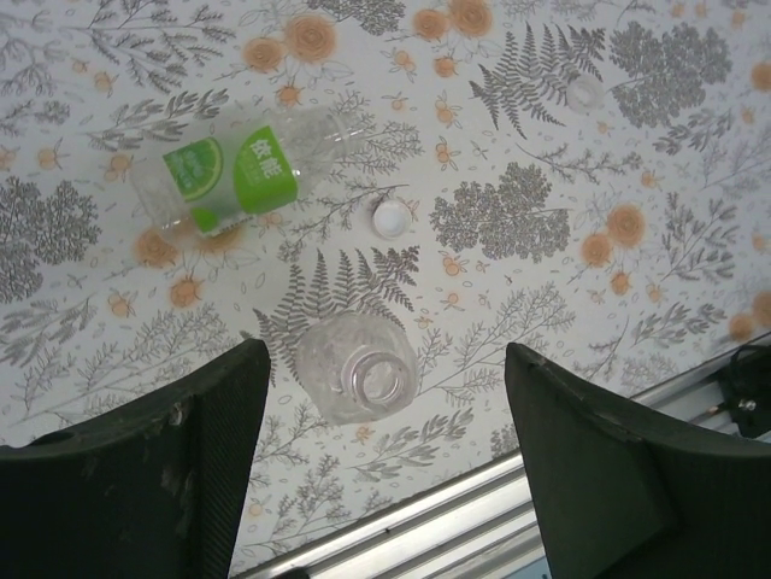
[request] Exchanging the white cap located at (392, 220) with the labelled bottle located at (196, 189), does the labelled bottle located at (196, 189) travel toward the image's right or left side? Answer in JSON.
[reply] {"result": "right"}
[request] If a scanner moves across this frame left to right, which of the white cap located at (392, 220) or the labelled bottle located at (196, 189) gets scanned earlier? Answer in JSON.
[reply] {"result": "the labelled bottle"}
